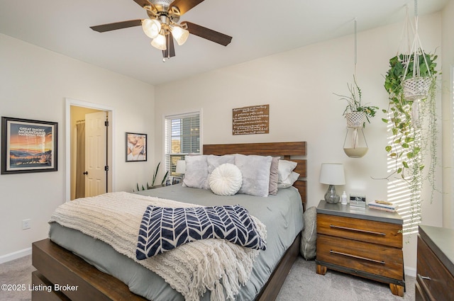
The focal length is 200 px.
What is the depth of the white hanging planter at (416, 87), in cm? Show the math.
Edges: (402, 85), (430, 85)
Physical size ~ 23.0 cm
Apparent size = 430 - 402 = 28 px
Distance = focal length * physical size / apparent size = 200 * 23.0 / 28 = 164.3 cm
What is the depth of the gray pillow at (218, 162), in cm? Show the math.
Edges: (206, 161), (234, 161)
Physical size ~ 37.4 cm
Apparent size = 234 - 206 = 28 px
Distance = focal length * physical size / apparent size = 200 * 37.4 / 28 = 267.1 cm
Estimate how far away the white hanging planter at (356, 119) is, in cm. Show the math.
Edges: (345, 118), (366, 118)
Physical size ~ 23.0 cm
Apparent size = 366 - 345 = 21 px
Distance = focal length * physical size / apparent size = 200 * 23.0 / 21 = 219.0 cm
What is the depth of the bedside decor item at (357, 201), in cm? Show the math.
Edges: (349, 200), (366, 200)
Physical size ~ 19.0 cm
Apparent size = 366 - 349 = 17 px
Distance = focal length * physical size / apparent size = 200 * 19.0 / 17 = 223.5 cm
